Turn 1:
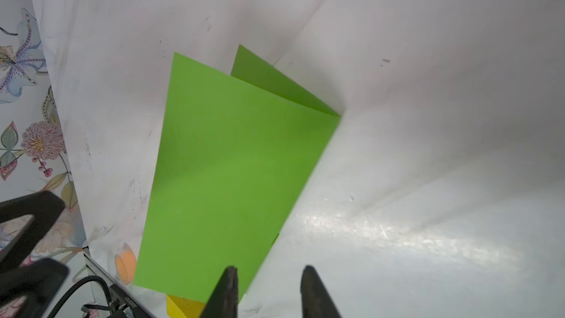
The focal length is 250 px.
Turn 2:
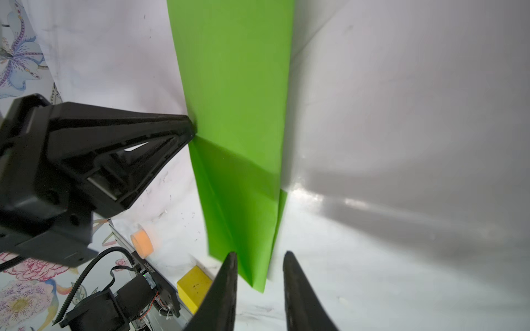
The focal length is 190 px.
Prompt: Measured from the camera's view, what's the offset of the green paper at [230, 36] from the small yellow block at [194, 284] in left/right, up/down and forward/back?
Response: right: 6.4 centimetres, up: 20.7 centimetres, back: 12.7 centimetres

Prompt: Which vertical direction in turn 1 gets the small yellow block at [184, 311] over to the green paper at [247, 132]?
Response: up

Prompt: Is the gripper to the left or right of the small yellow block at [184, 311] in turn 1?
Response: right

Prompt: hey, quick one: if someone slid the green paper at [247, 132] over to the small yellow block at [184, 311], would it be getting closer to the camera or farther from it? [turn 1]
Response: farther

